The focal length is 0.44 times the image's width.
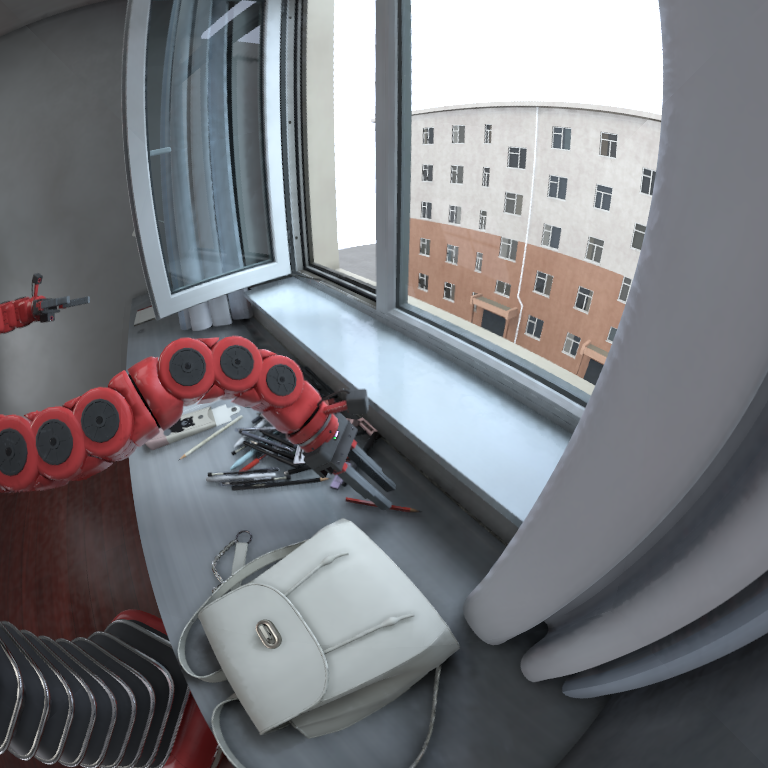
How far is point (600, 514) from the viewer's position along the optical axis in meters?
0.15

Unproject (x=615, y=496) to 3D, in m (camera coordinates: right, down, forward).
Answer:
(0.121, 0.059, 0.139)

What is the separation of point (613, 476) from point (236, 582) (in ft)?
1.54

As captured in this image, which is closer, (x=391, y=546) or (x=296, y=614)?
(x=296, y=614)

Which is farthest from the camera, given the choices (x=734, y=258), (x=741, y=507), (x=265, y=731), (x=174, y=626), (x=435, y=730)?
(x=174, y=626)

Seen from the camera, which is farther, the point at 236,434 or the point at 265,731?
the point at 236,434

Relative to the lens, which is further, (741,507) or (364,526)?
(364,526)

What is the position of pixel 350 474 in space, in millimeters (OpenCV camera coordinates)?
(-45, 122, 441)

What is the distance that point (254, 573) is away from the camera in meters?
0.41

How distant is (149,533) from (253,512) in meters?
0.20

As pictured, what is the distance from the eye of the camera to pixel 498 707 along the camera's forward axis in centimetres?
25.0

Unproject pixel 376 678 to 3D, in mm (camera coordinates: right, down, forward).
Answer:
(-8, 299, 249)

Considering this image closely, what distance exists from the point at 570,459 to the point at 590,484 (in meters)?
0.02

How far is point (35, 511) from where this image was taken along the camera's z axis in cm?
106.3

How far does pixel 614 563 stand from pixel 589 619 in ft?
0.39

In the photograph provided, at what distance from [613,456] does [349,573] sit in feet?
1.03

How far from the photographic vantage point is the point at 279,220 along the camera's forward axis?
3.134 ft

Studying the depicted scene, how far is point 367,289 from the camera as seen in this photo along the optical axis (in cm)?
88.3

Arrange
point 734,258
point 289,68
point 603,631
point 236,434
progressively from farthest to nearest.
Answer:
point 289,68 > point 236,434 > point 603,631 > point 734,258

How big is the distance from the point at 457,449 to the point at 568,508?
0.962ft

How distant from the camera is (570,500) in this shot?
0.17 m

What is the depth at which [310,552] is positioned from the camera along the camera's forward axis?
14.44 inches

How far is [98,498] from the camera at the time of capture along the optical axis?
124.1cm
